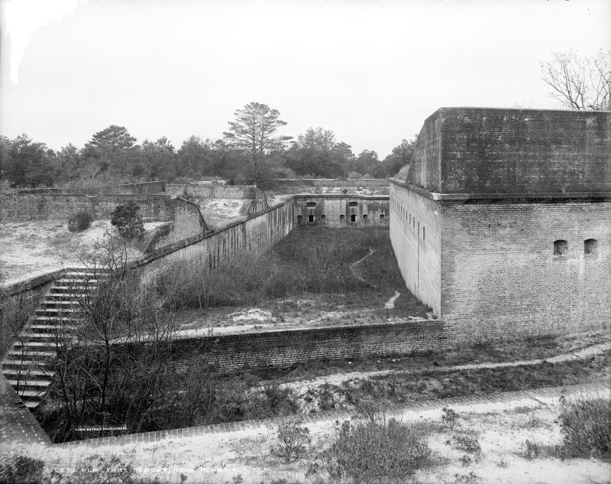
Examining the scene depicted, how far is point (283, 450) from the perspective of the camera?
5.95 metres

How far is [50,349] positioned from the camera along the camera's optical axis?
852 cm

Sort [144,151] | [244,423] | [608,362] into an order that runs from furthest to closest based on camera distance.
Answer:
[144,151]
[608,362]
[244,423]

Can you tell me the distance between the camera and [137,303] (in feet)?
27.9

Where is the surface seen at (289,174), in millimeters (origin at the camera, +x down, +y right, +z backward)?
(-6196, -1443, -42906)

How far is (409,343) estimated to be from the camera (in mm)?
10445

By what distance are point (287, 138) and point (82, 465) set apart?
119ft

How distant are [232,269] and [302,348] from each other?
5702mm

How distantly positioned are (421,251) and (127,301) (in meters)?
8.44

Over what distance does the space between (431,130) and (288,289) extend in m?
6.20

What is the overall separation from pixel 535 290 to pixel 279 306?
20.6 ft

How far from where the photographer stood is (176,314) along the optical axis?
348 inches

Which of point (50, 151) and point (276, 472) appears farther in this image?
point (50, 151)

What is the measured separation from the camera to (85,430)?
22.4ft

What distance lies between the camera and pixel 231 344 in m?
9.62

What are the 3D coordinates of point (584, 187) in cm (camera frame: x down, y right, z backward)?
(-127, 655, -1092)

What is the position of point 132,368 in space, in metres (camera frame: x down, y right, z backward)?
(2.04, -2.81, -7.55)

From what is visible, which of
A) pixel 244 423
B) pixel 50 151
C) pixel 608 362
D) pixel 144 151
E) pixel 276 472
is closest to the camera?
pixel 276 472

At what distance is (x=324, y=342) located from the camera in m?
10.0

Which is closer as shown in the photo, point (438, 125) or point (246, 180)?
point (438, 125)

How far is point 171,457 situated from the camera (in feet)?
19.0

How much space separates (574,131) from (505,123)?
169 centimetres

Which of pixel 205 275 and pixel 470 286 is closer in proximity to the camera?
pixel 470 286
